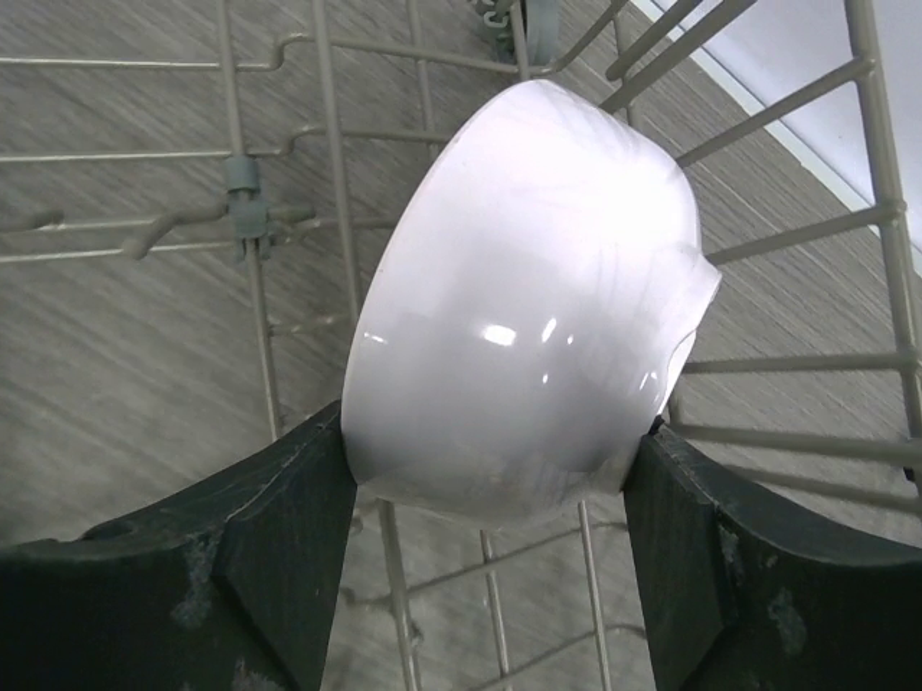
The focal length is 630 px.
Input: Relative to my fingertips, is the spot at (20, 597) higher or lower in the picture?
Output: lower
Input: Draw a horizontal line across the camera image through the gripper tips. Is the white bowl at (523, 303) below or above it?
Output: above
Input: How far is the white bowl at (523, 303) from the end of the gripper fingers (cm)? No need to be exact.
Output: 4cm
